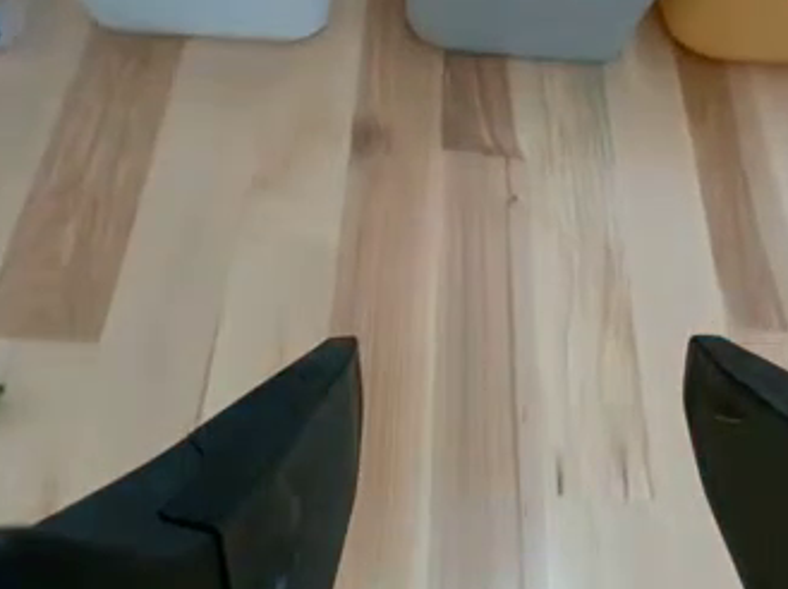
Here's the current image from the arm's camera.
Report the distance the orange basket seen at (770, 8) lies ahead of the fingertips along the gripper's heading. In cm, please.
32 cm.
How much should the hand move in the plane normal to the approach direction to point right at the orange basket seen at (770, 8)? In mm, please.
Right 152 mm / up 29 mm.
